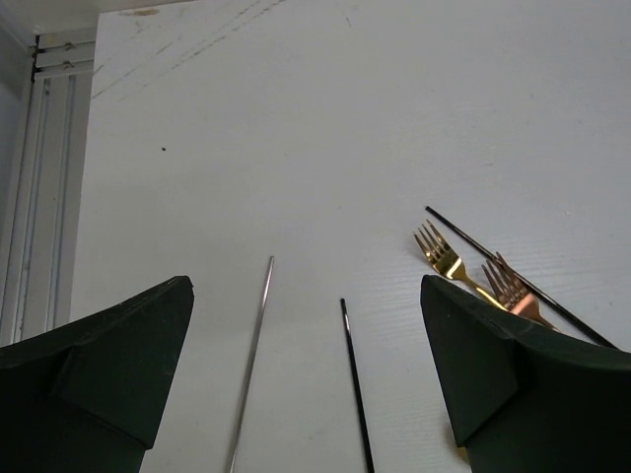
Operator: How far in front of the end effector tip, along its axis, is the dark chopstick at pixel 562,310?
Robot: 74 mm
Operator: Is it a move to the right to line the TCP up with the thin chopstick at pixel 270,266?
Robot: No
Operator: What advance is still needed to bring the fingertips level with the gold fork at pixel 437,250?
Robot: 124 mm
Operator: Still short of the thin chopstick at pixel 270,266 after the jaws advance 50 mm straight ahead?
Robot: Yes
